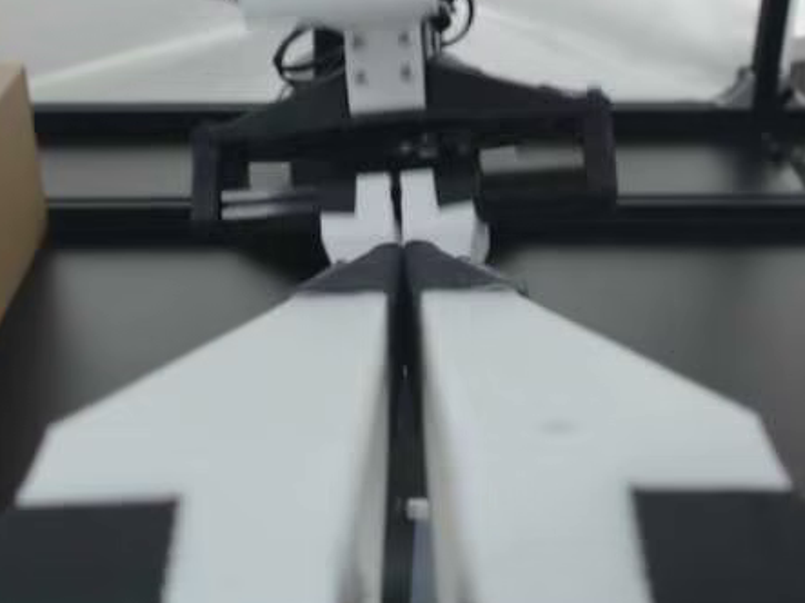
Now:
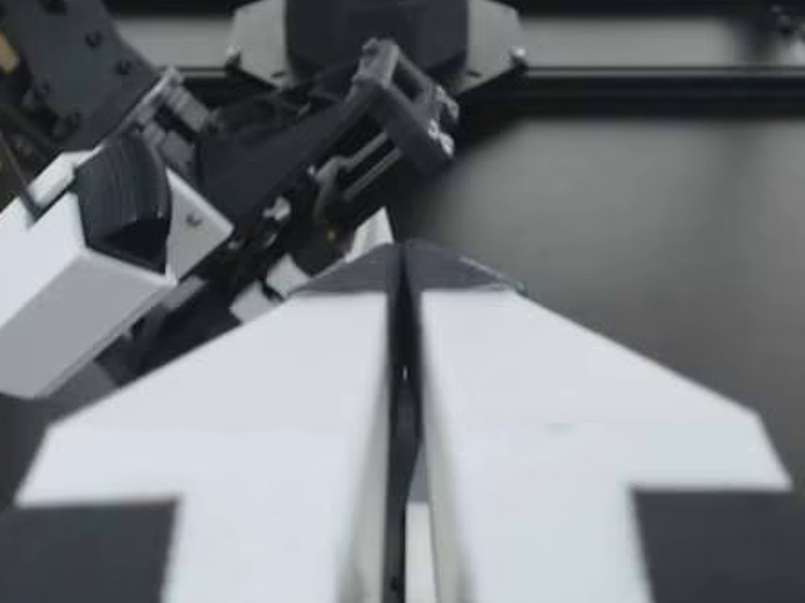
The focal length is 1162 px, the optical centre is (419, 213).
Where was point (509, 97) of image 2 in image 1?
[512, 224]
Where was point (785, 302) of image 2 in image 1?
[782, 428]
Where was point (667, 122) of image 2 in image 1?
[664, 249]
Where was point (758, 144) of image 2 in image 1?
[752, 270]
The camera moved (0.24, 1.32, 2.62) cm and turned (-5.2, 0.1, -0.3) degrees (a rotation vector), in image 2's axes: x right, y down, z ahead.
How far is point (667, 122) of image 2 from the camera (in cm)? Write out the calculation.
Same point in image 1: (664, 249)
Lens distortion: small
Corrected for the turn = (664, 249) rotated by (5.2, -0.1, 0.3) degrees = (662, 145)
Parallax in y = 145 - 122 = 23 px
Pixels from centre = 145 - 213 = -68 px
Depth = (focal length * move down - pixels from centre * move ahead) / parallax = (1162 * 1.32 - (-68) * 2.62) / 23 = (1533.84 - (-178.16)) / 23 = 1712 / 23 = 74.4 cm
